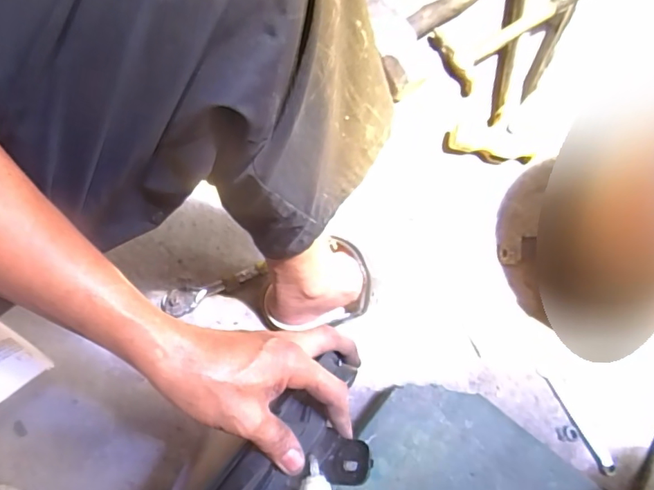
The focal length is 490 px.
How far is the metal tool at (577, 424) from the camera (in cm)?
62.6
